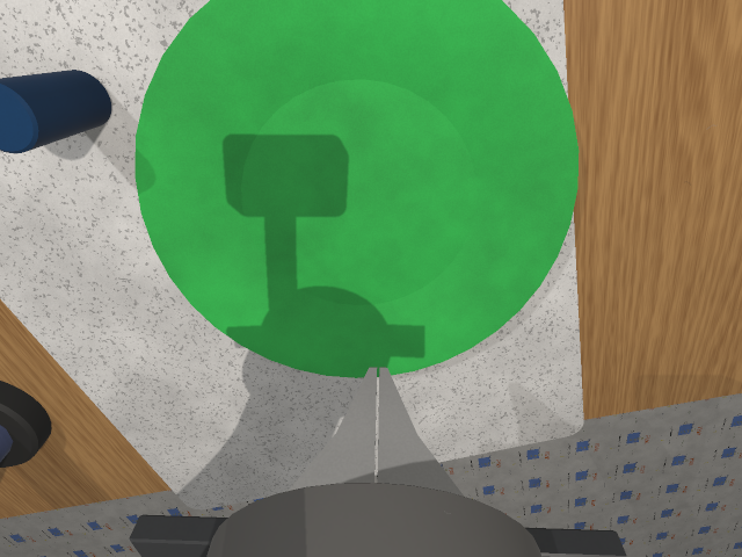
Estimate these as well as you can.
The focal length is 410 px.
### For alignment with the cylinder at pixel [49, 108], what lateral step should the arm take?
Left 5.8 inches

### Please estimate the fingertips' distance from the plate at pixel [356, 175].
Approximately 5.4 inches

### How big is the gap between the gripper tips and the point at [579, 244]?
Approximately 7.7 inches

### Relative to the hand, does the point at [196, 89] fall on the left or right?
Left

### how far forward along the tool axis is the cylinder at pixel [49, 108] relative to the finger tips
Approximately 3.3 inches

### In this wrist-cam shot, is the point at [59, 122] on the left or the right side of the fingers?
Left

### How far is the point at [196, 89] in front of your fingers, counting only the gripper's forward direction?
Approximately 4.8 inches

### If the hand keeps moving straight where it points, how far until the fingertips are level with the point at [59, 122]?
Approximately 3.5 inches

